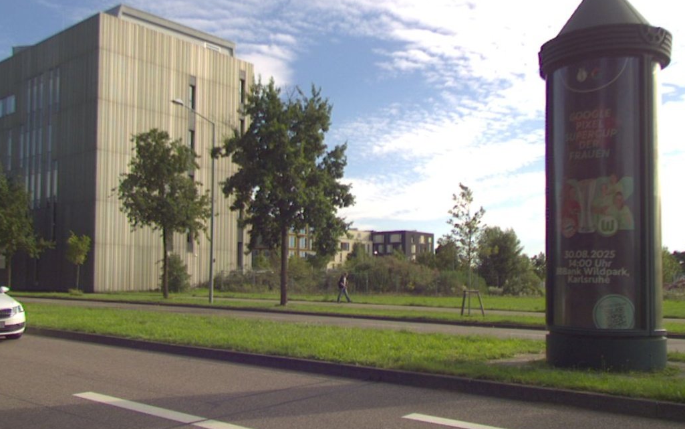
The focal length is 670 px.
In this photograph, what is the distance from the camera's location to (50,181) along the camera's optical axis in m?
61.3

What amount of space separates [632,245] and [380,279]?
55223 millimetres

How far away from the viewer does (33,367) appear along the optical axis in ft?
32.2

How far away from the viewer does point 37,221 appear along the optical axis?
205 feet

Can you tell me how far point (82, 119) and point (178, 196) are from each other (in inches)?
973

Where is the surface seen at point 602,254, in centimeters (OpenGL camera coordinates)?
(331, -50, -861)

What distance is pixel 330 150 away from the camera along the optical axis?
3366cm

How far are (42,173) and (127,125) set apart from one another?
34.7 feet

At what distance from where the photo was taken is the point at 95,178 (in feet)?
185

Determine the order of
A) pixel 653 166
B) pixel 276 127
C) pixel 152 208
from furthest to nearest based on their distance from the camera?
pixel 152 208 > pixel 276 127 > pixel 653 166

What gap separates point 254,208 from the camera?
3282cm

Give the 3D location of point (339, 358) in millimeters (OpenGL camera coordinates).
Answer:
(-55, -1953, -9233)

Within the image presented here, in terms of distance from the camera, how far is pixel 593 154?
8.82m

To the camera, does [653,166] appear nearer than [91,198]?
Yes

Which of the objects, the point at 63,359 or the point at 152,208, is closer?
the point at 63,359

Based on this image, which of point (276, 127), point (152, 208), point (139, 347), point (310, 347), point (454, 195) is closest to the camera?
point (310, 347)

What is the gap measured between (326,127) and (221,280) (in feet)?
114

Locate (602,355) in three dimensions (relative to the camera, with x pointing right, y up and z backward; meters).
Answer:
(3.26, -1.73, -8.42)

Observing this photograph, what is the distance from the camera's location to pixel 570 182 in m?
8.99

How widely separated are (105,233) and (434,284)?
2970cm

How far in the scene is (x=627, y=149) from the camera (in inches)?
342

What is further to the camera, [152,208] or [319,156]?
[152,208]

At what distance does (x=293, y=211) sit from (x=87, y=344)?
17532 millimetres
